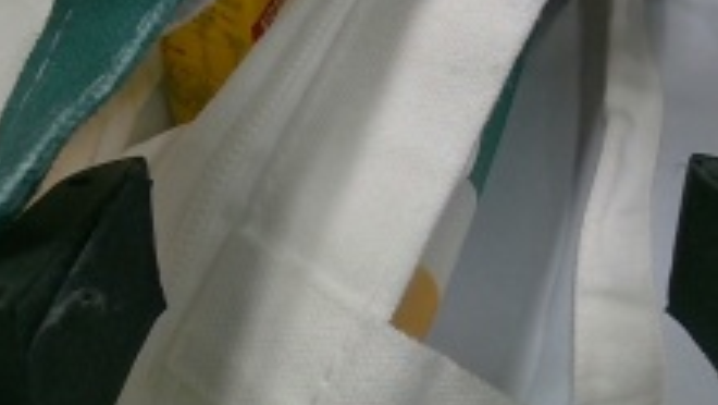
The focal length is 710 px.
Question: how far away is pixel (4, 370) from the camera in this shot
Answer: about 6.5 cm

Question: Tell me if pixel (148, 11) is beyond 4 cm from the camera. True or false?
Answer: true

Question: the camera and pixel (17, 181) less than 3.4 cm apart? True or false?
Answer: false

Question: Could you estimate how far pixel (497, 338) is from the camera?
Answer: about 20.8 cm

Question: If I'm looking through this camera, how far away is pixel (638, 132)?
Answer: about 25.9 cm

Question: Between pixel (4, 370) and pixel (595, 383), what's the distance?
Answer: about 16.9 cm

